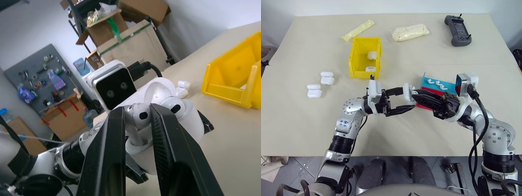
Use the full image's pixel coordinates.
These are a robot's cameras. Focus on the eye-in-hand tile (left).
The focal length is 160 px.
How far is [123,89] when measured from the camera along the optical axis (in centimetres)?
19.0

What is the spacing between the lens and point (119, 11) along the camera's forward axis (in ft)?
2.87

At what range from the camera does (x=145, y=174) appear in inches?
4.47

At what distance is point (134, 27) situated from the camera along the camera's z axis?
0.93m

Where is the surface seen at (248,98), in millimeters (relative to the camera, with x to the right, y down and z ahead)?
(187, 1, 257)

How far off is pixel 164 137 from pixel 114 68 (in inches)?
5.27

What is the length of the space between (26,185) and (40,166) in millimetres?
31

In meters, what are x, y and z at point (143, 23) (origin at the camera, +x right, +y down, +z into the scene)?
(0.074, -0.434, 0.936)

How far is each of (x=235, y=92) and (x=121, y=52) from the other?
2.439 feet

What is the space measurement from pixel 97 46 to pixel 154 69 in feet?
2.59

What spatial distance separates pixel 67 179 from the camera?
11.01 inches

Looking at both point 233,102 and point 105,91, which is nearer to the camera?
point 105,91

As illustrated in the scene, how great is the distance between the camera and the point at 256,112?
0.26 metres

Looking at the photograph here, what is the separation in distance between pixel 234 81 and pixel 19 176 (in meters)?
0.45

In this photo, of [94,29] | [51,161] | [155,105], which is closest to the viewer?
[155,105]

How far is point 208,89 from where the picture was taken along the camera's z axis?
350mm

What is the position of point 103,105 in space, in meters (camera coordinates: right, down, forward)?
(-0.033, 0.009, 0.194)

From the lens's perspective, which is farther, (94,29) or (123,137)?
(94,29)

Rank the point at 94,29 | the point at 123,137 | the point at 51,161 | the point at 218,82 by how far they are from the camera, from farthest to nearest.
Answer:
the point at 94,29, the point at 218,82, the point at 51,161, the point at 123,137

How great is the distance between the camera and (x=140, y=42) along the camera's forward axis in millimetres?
949

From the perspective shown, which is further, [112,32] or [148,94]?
[112,32]

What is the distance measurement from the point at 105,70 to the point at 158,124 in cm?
12.2

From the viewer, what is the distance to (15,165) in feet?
0.83
